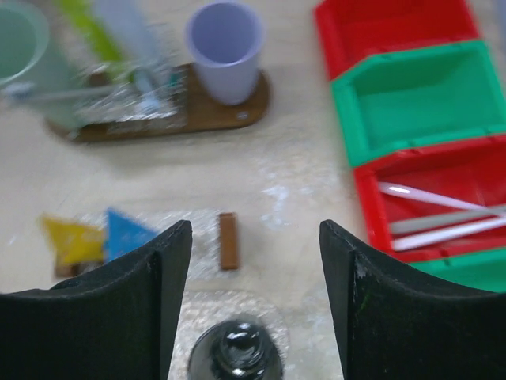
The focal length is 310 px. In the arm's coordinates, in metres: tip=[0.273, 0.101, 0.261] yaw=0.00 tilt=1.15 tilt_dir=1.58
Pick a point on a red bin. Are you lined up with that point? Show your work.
Red bin: at (466, 170)
Where the gripper would land if lowered straight down: (261, 257)
Error right in the picture: about 0.276 m
Error up in the picture: about 0.112 m
Picture right, in the arm's axes = (cos(yaw), sin(yaw)) = (cos(0.00), sin(0.00)) = (1.000, 0.000)
Picture up, in the arm's axes = (-sin(yaw), cos(yaw)) = (0.000, 1.000)
Move = error right * picture right + error up * picture up = 0.276 * (1.000, 0.000) + 0.112 * (0.000, 1.000) = (0.276, 0.112) m
New position = tip + move = (0.273, 0.101) + (0.276, 0.112) = (0.549, 0.213) m
Length of the move = sqrt(0.276^2 + 0.112^2) = 0.298 m
Lined up (within 0.02 m)? 0.298 >= 0.02, so no
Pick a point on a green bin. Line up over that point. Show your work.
Green bin: at (411, 95)
Where the gripper would land if lowered straight down: (261, 257)
Error right in the picture: about 0.213 m
Error up in the picture: about 0.223 m
Picture right, in the arm's axes = (cos(yaw), sin(yaw)) = (cos(0.00), sin(0.00)) = (1.000, 0.000)
Picture up, in the arm's axes = (-sin(yaw), cos(yaw)) = (0.000, 1.000)
Move = error right * picture right + error up * picture up = 0.213 * (1.000, 0.000) + 0.223 * (0.000, 1.000) = (0.213, 0.223) m
New position = tip + move = (0.273, 0.101) + (0.213, 0.223) = (0.486, 0.324) m
Length of the move = sqrt(0.213^2 + 0.223^2) = 0.308 m
Lined up before the move (within 0.02 m)? 0.308 >= 0.02, so no
